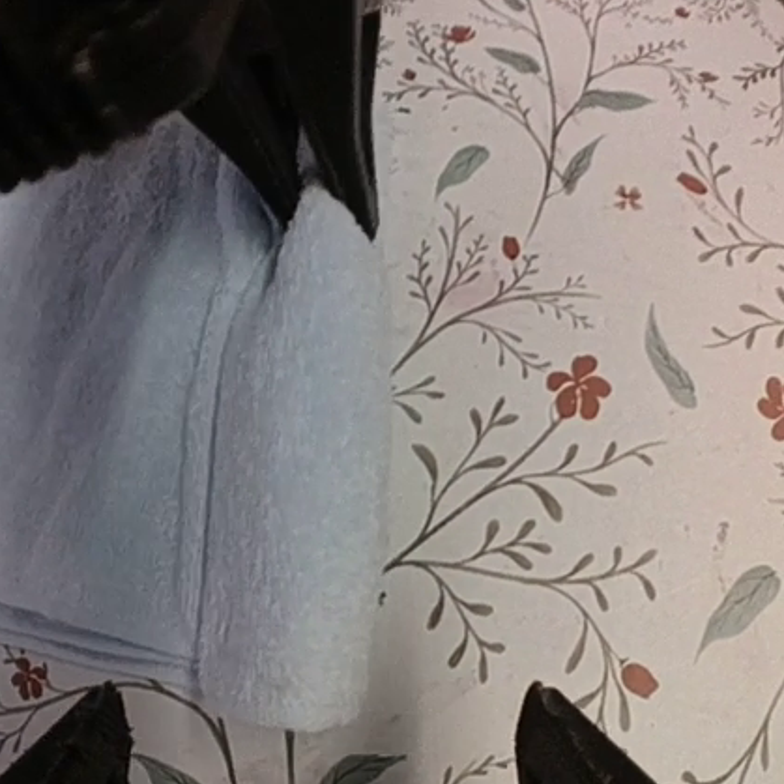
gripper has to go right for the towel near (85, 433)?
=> no
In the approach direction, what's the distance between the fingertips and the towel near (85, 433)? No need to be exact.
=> 9 cm
